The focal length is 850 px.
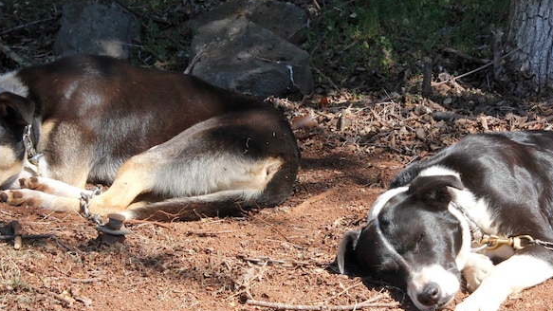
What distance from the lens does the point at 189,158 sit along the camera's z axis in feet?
22.0

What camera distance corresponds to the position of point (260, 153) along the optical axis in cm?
672

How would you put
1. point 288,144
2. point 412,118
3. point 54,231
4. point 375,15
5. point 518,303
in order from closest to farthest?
point 518,303, point 54,231, point 288,144, point 412,118, point 375,15

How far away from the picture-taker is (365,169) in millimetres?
7377

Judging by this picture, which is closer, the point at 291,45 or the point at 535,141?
the point at 535,141

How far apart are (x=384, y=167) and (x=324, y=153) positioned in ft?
2.20

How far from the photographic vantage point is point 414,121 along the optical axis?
819 centimetres

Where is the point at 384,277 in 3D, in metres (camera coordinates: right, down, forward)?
(0.64, 0.72, 5.01)

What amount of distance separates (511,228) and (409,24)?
191 inches

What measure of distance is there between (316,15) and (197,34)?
63.6 inches

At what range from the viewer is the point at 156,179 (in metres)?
6.69

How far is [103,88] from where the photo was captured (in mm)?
7216

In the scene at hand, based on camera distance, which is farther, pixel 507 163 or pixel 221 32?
pixel 221 32

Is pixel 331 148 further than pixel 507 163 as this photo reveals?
Yes

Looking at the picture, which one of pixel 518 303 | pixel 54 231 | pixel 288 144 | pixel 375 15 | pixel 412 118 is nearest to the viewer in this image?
pixel 518 303

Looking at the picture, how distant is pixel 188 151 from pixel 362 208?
1462mm

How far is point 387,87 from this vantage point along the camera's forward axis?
29.4ft

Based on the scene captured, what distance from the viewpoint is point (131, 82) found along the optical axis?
738 centimetres

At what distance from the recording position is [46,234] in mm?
5641

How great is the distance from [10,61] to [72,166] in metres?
3.30

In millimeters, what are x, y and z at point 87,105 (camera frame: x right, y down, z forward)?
(-1576, -415, 7099)

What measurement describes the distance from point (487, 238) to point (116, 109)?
11.1 feet

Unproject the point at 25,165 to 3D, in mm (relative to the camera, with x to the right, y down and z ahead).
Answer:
(-2037, 81, 6882)
